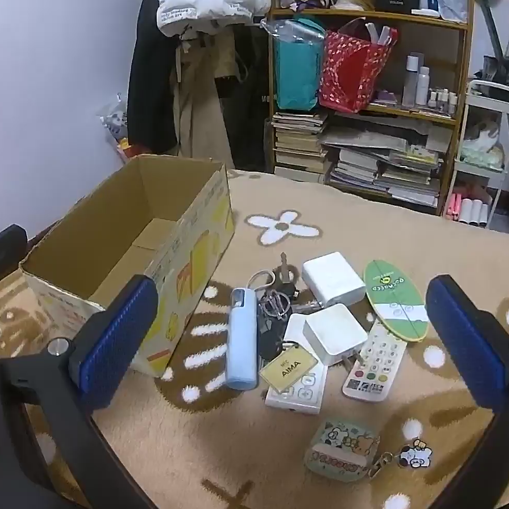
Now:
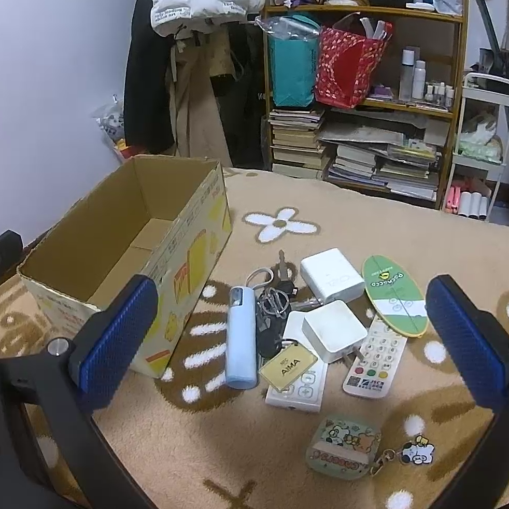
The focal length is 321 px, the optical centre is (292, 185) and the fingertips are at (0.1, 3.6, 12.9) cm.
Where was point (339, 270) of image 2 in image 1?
[340, 273]
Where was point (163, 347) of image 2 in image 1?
[164, 346]
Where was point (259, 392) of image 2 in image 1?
[259, 393]
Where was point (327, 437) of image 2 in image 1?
[326, 439]
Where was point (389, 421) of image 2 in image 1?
[388, 424]
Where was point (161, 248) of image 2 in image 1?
[165, 247]
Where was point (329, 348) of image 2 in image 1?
[329, 351]
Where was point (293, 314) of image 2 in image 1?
[294, 317]
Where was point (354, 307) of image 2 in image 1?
[355, 311]
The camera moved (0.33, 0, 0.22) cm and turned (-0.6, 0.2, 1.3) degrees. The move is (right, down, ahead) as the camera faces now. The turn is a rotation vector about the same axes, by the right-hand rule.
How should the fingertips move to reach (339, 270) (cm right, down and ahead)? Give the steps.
Same point in image 1: (340, 273)
Lens distortion: small
With the camera's turn undone = (340, 273) rotated by (0.6, -0.2, -1.3) degrees = (341, 268)
Parallax in x = 341 - 339 = 2 px, too small to triangulate
Estimated depth ≈ 34.9 cm
Right of the camera ≈ 5.2 cm
Down from the camera ≈ 9.5 cm
Offset = (right, down, depth) - fingertips = (5.2, 9.5, 34.9) - (0.1, 3.6, 12.9) = (5.1, 5.9, 22.0) cm
Between the fingers? no
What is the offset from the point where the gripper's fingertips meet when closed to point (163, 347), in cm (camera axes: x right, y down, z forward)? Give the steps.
Same point in image 1: (164, 346)
Lens distortion: too large to triangulate
Estimated depth ≈ 26.0 cm
Right of the camera ≈ -12.3 cm
Down from the camera ≈ 15.4 cm
Offset = (right, down, depth) - fingertips = (-12.3, 15.4, 26.0) - (0.1, 3.6, 12.9) = (-12.4, 11.8, 13.1) cm
Between the fingers? no
